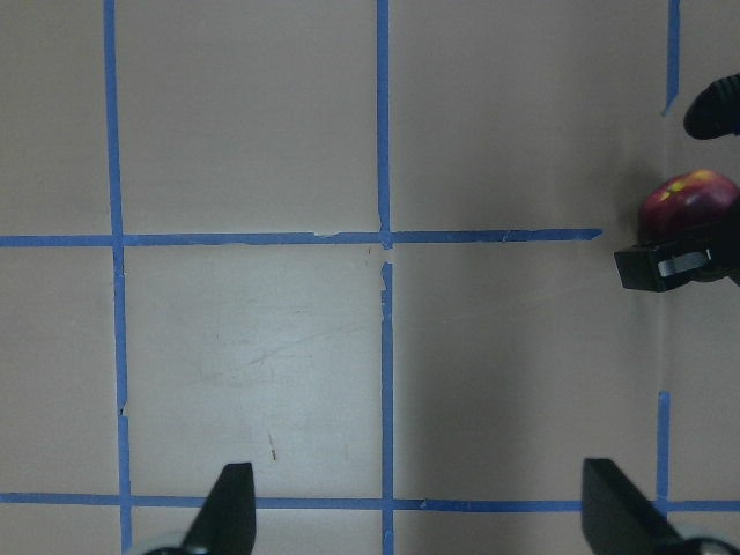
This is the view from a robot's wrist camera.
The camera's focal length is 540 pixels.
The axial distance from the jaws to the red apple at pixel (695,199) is 24.4 cm.
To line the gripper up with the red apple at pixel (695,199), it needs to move 22.1 cm to the right.
